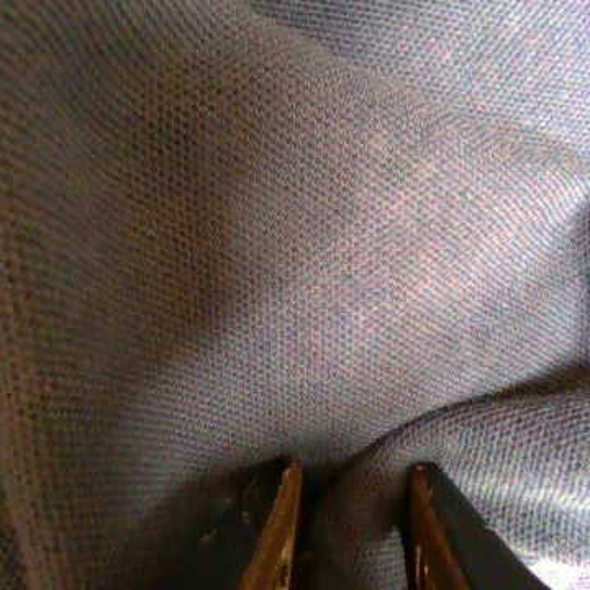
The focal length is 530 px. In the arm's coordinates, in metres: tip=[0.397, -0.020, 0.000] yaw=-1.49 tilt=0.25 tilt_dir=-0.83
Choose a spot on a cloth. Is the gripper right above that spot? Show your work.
Cloth: at (371, 236)
Where the gripper would land: (350, 484)
Offset right in the image ~ 0.004 m
Offset up in the image ~ 0.045 m
Image right, in the arm's axes = (cos(yaw), sin(yaw)) = (cos(-1.49), sin(-1.49)) = (0.081, -0.997)
Image up, in the arm's axes = (-sin(yaw), cos(yaw)) = (0.997, 0.081)
Move = offset right * image right + offset up * image up = 0.004 * (0.081, -0.997) + 0.045 * (0.997, 0.081) = (0.045, 0.000) m
Goal = tip + move = (0.397, -0.020) + (0.045, 0.000) = (0.442, -0.020) m
Length of the move = sqrt(0.045**2 + 0.000**2) = 0.045 m
Lined up (within 0.02 m)? 0.045 >= 0.02, so no
